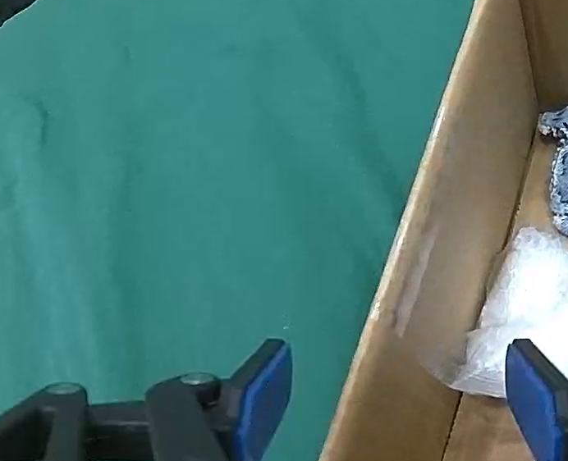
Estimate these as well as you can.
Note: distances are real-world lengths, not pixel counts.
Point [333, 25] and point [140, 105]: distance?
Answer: Around 133 mm.
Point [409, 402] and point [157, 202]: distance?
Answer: Around 216 mm.
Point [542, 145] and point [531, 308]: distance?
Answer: Around 80 mm.
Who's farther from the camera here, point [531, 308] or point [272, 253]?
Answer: Point [272, 253].
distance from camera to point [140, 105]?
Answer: Around 377 mm.
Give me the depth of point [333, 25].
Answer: Around 330 mm.
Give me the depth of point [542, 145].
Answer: Around 219 mm.
